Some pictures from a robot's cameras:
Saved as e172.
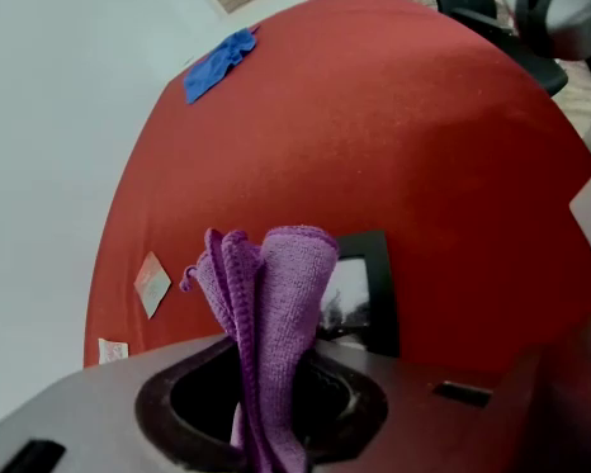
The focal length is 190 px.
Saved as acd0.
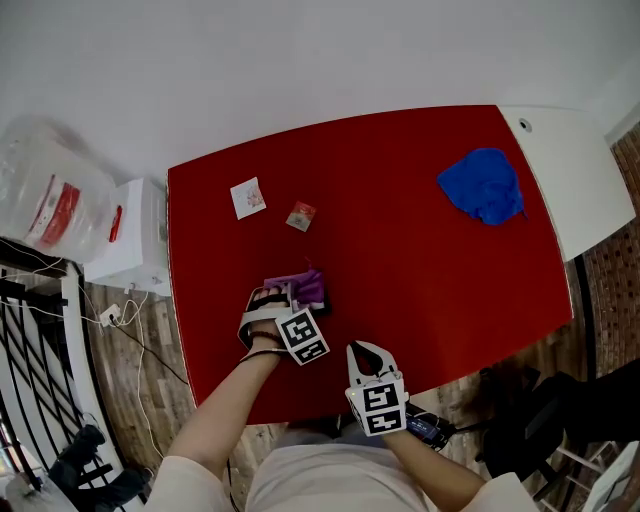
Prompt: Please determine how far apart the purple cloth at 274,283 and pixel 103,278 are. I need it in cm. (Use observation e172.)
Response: 40.9 cm

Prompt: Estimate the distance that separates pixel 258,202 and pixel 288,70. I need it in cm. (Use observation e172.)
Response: 24.6 cm

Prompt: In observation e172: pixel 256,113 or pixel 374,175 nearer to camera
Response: pixel 374,175

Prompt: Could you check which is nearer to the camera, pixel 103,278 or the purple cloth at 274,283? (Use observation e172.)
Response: the purple cloth at 274,283

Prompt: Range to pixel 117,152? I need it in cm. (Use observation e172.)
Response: 37.2 cm

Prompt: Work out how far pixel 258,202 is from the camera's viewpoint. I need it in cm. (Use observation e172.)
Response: 18.2 cm

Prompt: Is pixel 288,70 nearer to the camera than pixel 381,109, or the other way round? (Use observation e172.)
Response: pixel 381,109

